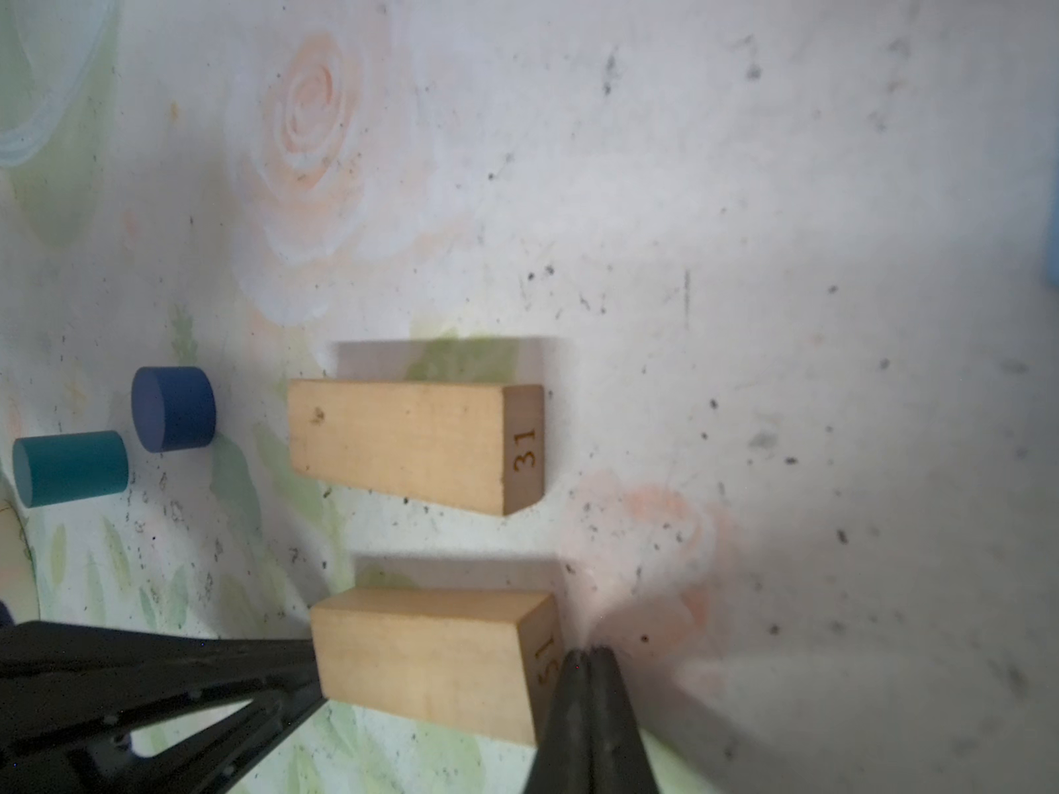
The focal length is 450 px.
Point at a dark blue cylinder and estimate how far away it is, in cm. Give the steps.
Location: (175, 406)
Edge pixels: (131, 410), (215, 405)
Apparent size = √((215 - 131)² + (410 - 405)²) = 84 px
True size ≈ 3.0 cm
Distance from the camera = focal length · true size / apparent size = 450 · 3.0 / 84 = 16.1 cm
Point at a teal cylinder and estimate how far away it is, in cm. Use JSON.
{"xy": [69, 467], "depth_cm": 20.1}
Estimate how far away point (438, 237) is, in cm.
10.9
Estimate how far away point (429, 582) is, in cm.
12.1
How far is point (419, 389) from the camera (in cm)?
9.6
